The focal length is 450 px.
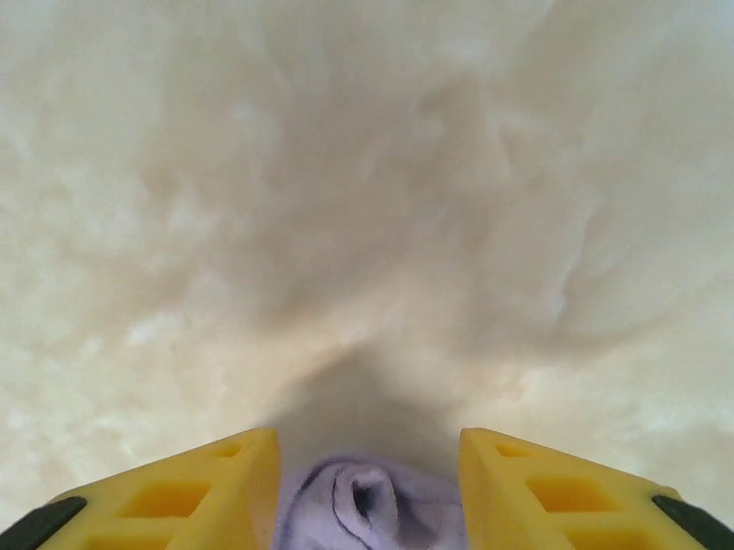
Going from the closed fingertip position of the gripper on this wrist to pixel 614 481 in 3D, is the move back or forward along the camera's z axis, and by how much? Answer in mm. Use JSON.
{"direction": "back", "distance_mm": 26}

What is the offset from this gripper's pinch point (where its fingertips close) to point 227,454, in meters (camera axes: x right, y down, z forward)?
(-0.025, -0.004, -0.014)

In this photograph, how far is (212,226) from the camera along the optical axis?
12.3 cm

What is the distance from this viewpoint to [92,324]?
0.428ft

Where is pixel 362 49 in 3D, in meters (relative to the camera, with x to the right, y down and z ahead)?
(-0.001, -0.058, 0.113)

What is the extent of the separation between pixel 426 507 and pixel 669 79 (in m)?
0.121

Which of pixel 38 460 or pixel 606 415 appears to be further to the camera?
pixel 38 460

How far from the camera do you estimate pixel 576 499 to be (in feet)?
0.234

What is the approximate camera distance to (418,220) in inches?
4.50

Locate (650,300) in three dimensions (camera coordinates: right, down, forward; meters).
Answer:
(0.068, 0.005, 0.108)

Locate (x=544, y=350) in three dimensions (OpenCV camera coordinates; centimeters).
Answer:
(4.4, 1.8, 11.2)

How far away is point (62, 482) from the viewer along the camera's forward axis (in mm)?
136

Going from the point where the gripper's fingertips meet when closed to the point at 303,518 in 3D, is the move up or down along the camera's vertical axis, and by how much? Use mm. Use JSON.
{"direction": "down", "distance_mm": 29}

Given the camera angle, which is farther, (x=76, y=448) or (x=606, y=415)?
(x=76, y=448)

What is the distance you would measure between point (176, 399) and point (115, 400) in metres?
0.020

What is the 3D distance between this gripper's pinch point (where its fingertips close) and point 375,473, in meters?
0.027

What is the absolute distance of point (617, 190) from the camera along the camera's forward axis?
10.7 centimetres

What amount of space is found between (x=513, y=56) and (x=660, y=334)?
0.076 metres

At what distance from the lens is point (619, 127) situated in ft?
0.347

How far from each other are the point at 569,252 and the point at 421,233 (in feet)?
0.119

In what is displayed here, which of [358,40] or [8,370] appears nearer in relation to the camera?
[358,40]

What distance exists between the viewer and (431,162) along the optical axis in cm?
11.3

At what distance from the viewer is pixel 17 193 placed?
0.131m

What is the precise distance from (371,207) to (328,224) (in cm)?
1.2

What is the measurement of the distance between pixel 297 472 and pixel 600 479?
81 mm
